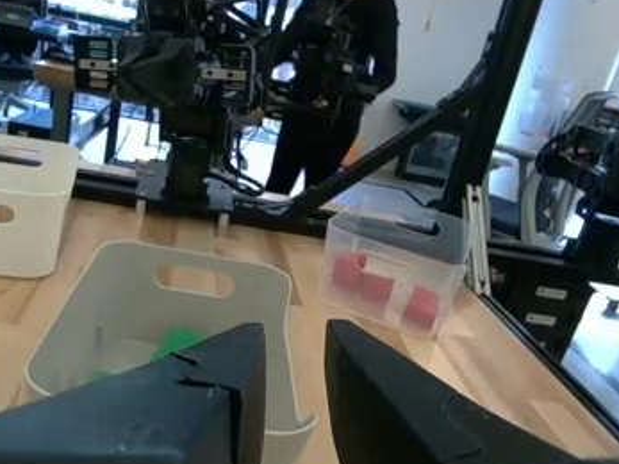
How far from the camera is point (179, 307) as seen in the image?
428 mm

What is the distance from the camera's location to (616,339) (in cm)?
277.4

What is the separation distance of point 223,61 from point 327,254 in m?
0.219

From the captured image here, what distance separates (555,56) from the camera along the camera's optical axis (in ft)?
12.440

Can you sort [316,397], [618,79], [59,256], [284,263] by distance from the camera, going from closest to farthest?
1. [316,397]
2. [59,256]
3. [284,263]
4. [618,79]

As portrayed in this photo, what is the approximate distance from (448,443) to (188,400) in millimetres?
28

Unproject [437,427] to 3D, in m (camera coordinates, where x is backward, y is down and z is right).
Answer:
(-0.067, 0.022, 0.014)

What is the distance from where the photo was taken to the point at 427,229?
2.460 feet

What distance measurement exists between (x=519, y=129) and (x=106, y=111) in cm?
259.2

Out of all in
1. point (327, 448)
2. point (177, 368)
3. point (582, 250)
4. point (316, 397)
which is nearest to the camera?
point (177, 368)

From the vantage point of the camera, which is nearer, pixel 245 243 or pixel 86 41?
pixel 86 41

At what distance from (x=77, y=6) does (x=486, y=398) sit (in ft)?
12.847

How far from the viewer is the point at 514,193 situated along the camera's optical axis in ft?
8.837

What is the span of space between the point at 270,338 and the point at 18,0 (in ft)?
12.280

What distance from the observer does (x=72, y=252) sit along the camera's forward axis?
0.563 metres

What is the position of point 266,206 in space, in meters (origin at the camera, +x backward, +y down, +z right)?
(-0.788, -0.035, -0.061)

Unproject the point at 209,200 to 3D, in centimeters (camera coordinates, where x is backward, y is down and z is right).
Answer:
(-75.5, -4.1, -13.3)

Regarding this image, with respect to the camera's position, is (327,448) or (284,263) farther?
(284,263)

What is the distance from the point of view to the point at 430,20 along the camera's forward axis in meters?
4.554

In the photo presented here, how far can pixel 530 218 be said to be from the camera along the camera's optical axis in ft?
7.753

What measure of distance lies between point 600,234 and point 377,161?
34.7cm

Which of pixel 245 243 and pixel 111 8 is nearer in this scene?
pixel 245 243

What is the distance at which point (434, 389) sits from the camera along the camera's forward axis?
0.077 meters
